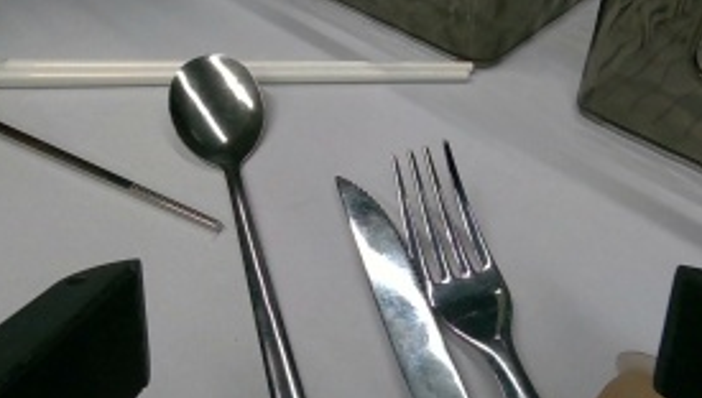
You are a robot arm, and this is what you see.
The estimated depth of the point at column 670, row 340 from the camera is 85 mm.
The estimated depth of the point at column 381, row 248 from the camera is 172 mm.
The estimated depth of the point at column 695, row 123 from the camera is 180 mm.
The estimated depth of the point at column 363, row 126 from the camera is 217 mm.
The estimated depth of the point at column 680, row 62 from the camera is 175 mm.
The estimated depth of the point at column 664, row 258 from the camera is 163 mm.
